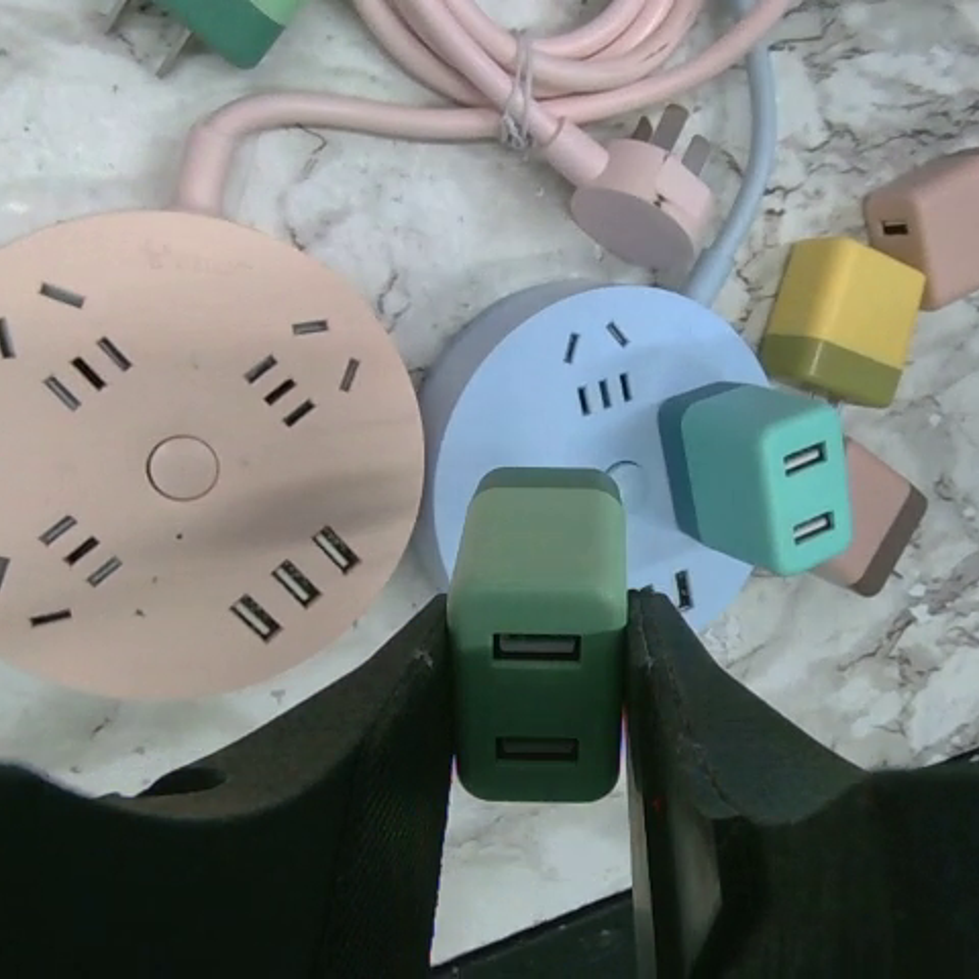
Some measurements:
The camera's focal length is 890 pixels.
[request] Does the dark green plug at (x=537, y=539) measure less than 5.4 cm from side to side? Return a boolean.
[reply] True
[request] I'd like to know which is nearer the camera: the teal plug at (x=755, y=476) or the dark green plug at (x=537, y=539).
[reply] The dark green plug.
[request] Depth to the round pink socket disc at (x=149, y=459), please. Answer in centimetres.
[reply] 18.8 cm.
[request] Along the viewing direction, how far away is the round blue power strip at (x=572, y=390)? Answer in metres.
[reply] 0.227 m.
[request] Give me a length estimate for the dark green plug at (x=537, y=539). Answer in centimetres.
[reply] 5.5 cm.
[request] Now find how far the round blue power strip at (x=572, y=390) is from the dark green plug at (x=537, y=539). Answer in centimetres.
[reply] 10.0 cm.
